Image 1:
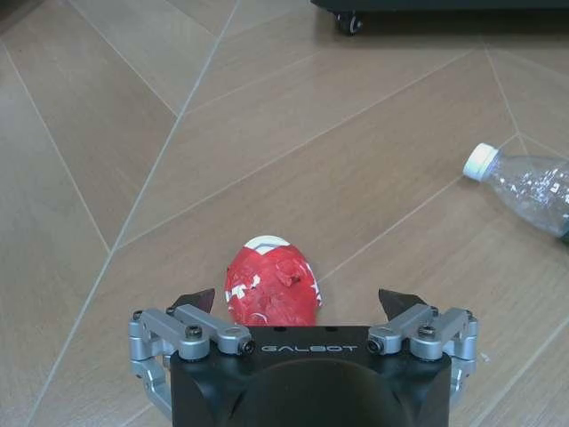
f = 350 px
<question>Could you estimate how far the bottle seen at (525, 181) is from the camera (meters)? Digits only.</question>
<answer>0.298</answer>
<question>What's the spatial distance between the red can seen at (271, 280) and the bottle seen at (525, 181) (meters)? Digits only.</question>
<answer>0.235</answer>
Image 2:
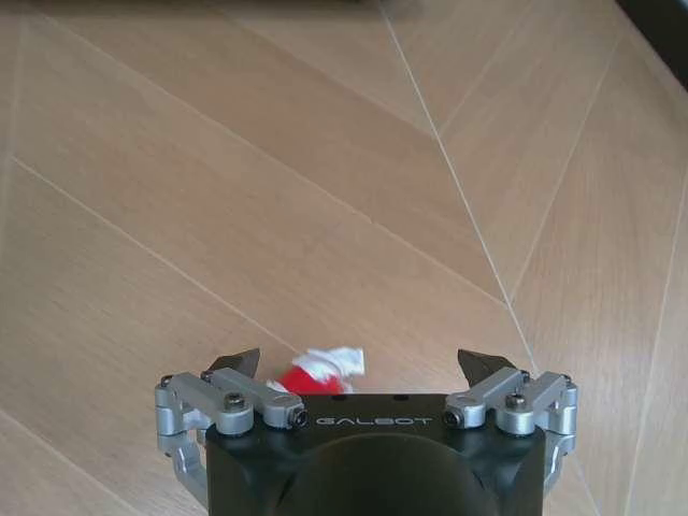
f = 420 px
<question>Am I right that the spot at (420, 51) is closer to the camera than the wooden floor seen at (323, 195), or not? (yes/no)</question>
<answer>no</answer>
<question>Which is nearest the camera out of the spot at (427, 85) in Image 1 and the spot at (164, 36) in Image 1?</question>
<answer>spot at (427, 85) in Image 1</answer>
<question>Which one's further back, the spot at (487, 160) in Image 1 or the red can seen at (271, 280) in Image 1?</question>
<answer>spot at (487, 160) in Image 1</answer>
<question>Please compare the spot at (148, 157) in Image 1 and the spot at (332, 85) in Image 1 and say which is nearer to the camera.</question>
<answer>spot at (148, 157) in Image 1</answer>
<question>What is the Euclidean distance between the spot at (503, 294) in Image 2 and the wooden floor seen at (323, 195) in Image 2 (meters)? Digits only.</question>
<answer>0.188</answer>
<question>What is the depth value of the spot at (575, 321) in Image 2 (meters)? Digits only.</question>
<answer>0.381</answer>
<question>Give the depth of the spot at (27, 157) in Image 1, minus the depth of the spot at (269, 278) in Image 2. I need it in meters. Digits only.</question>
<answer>0.069</answer>
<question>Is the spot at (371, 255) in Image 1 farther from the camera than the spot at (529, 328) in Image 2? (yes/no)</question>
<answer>no</answer>
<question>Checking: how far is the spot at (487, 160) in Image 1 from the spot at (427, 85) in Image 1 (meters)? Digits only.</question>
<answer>0.183</answer>
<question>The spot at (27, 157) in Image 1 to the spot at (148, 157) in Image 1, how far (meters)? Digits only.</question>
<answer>0.151</answer>
